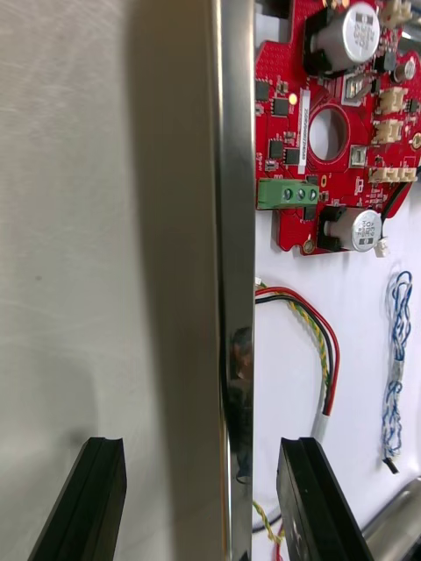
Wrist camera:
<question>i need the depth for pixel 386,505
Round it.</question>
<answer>roughly 11in</answer>
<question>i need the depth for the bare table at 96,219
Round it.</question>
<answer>roughly 4in</answer>
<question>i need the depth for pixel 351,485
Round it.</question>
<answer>roughly 9in</answer>
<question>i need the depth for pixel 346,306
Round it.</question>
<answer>roughly 7in</answer>
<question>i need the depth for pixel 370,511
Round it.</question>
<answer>roughly 11in</answer>
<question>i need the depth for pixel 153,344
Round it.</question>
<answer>roughly 4in</answer>
